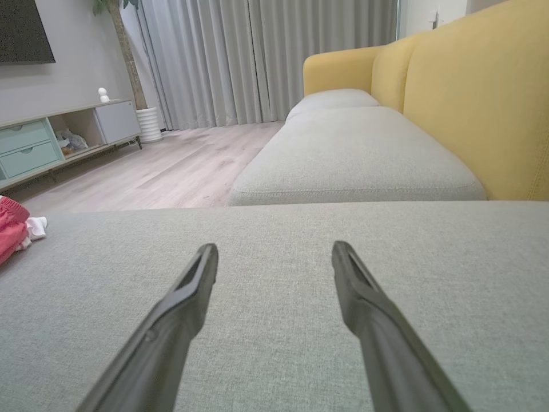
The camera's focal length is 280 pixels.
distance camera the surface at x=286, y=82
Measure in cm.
About 346.1 centimetres.
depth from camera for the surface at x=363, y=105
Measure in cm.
Roughly 164.0 centimetres.
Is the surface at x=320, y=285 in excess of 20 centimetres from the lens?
yes
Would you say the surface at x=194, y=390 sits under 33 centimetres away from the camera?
yes
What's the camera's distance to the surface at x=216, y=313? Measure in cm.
Depth: 23.6 centimetres.
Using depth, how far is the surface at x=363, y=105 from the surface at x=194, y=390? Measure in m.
I get 1.707 metres.
